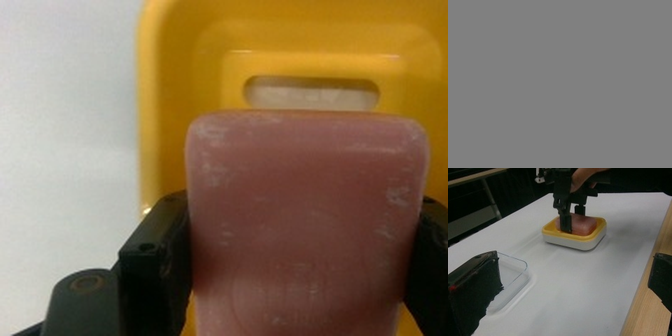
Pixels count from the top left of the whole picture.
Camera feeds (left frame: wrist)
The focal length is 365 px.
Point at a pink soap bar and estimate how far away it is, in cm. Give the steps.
Location: (306, 252)
Edges: (192, 238), (410, 249)
Span in pixels = √((410 - 192)² + (249 - 238)²) = 218 px
Actual span ≈ 4.6 cm
Depth = focal length · actual span / span in pixels = 365 · 4.6 / 218 = 7.7 cm
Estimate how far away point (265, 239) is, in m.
0.07
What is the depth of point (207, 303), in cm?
8.1
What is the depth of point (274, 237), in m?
0.07
